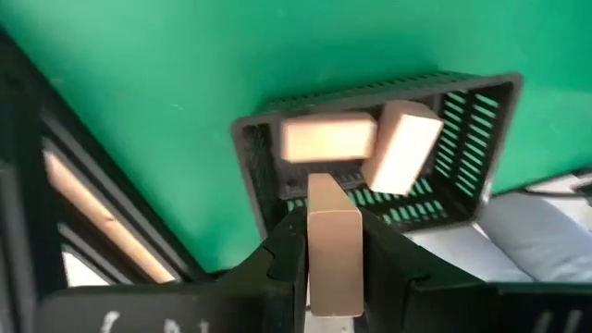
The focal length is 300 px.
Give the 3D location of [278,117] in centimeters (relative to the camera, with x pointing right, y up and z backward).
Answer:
(-1.0, 2.5, -14.8)

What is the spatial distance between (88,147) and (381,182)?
0.190 m

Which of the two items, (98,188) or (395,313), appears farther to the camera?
(98,188)

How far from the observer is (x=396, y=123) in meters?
0.187

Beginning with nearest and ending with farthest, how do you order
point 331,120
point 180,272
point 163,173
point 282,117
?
1. point 282,117
2. point 331,120
3. point 163,173
4. point 180,272

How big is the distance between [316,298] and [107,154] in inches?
7.20

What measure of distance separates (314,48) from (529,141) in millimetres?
204

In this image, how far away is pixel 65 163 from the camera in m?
0.178

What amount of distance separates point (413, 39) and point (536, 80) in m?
0.108

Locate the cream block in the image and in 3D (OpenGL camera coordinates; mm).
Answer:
(333, 250), at (9, -22, -80)

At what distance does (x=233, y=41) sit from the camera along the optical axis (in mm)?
169

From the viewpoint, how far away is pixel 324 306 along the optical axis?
81 millimetres

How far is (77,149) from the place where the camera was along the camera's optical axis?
0.176m

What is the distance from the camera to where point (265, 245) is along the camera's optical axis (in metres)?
0.073

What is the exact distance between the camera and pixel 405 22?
0.178 metres

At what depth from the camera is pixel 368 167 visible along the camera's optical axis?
0.725ft

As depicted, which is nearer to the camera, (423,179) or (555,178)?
(423,179)

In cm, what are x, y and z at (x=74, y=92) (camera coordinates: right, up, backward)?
(-13.1, 4.5, -17.3)
